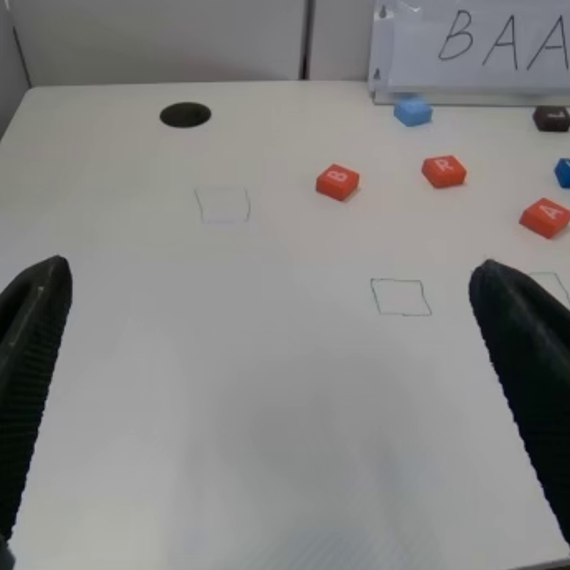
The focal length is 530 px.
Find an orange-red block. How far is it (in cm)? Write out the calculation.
Location: (442, 167)
Edges: (424, 174), (463, 169)
Apparent size = sqrt((463 - 424)^2 + (174 - 169)^2) = 39 px
Actual size ≈ 3.5 cm
Depth = focal length * actual size / apparent size = 530 * 3.5 / 39 = 47.6 cm
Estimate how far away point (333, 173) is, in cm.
49.5
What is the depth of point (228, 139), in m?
0.569
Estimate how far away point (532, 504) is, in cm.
29.7
